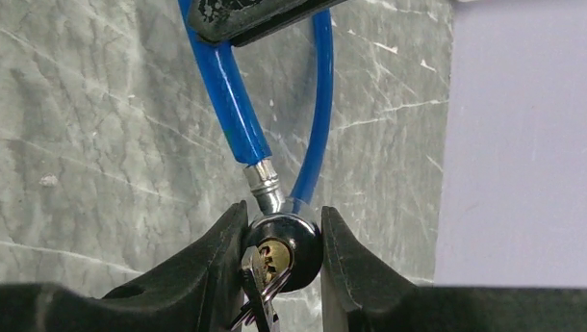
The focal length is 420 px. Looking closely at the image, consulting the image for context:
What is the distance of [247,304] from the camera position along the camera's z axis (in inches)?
4.70

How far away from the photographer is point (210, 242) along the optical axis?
4.14 inches

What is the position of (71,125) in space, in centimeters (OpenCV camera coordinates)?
(-9.7, -1.8, 18.4)

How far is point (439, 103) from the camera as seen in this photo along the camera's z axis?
523 mm

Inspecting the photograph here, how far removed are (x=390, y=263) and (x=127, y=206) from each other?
31.8 centimetres

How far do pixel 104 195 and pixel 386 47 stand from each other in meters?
0.299

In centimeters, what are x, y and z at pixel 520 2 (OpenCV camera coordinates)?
(27.6, -19.9, 49.7)

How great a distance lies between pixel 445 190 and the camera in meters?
0.556

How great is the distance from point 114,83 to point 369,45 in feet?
0.805

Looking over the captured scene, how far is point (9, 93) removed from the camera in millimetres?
165

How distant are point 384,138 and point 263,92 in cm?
17.9

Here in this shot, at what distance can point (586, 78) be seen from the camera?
45.8 cm

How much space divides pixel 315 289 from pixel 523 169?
1.048 feet

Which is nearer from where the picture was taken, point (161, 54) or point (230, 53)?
point (230, 53)

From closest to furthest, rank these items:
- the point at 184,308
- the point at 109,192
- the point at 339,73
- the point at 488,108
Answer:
the point at 184,308 → the point at 109,192 → the point at 339,73 → the point at 488,108

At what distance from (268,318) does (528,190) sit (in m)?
0.475

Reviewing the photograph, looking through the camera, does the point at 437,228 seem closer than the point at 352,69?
No

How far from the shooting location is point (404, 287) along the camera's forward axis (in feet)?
0.257

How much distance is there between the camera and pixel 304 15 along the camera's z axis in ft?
0.432

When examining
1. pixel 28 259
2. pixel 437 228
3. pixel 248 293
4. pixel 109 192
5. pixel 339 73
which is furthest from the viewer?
pixel 437 228

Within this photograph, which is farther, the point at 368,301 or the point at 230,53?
the point at 230,53

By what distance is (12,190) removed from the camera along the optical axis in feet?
0.552

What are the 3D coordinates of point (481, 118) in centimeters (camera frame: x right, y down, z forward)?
(24.1, -6.0, 52.8)
